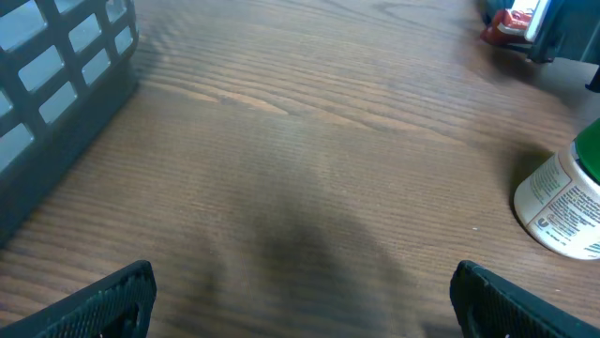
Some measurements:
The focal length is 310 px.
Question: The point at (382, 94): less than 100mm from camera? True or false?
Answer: False.

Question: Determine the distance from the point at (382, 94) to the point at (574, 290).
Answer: 205mm.

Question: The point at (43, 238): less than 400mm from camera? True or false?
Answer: True.

